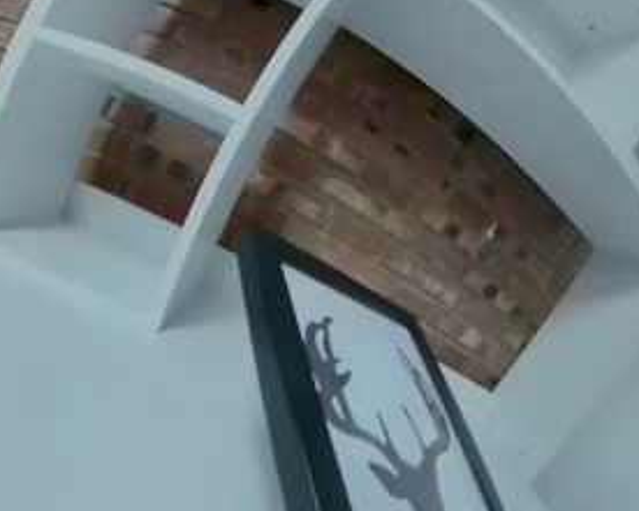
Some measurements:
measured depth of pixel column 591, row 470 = 0.43 metres
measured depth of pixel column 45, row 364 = 0.24 metres
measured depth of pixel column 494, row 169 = 0.73 metres
